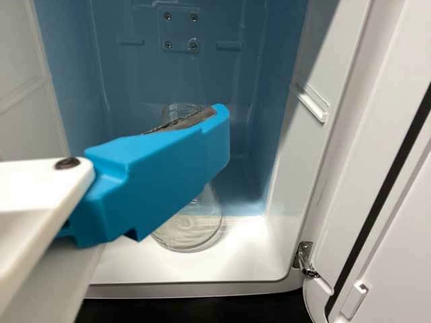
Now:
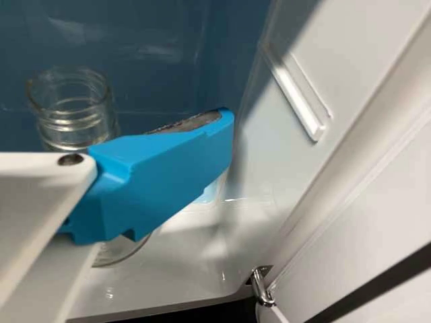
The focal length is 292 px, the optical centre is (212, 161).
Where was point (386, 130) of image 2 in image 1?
[360, 108]
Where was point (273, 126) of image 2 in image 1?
[300, 128]
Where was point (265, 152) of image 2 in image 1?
[297, 148]
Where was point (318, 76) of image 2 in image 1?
[321, 88]
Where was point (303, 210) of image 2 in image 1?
[324, 178]
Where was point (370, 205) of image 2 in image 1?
[362, 160]
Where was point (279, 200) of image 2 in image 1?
[308, 176]
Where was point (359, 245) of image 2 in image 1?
[362, 192]
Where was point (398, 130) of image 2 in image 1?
[366, 107]
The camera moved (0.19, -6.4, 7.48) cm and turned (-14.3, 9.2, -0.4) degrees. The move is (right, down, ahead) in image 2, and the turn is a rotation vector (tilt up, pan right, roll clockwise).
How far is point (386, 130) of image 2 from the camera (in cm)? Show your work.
In image 1: (360, 108)
Lens distortion: small
Corrected for the turn = (360, 108) rotated by (14.3, -9.2, 0.4) degrees = (314, 35)
Parallax in y = 35 - 130 = -95 px
Pixels from centre = 35 - 161 = -126 px
Depth = (focal length × move down - pixels from centre × move ahead) / parallax = (292 × (-6.4) - (-126) × 7.48) / (-95) = (-1868.8 - (-942.48)) / (-95) = -926.32 / (-95) = 9.8 cm
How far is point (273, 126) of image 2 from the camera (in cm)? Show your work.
In image 1: (300, 128)
Lens distortion: small
Corrected for the turn = (300, 128) rotated by (14.3, -9.2, 0.4) degrees = (255, 53)
Parallax in y = 53 - 126 = -73 px
Pixels from centre = 53 - 161 = -108 px
Depth = (focal length × move down - pixels from centre × move ahead) / parallax = (292 × (-6.4) - (-108) × 7.48) / (-73) = (-1868.8 - (-807.84)) / (-73) = -1060.96 / (-73) = 14.5 cm
